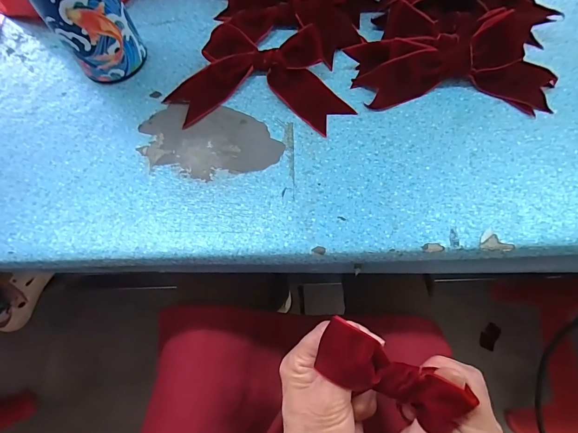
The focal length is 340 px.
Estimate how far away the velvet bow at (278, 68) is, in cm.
30.9
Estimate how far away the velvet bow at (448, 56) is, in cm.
29.6
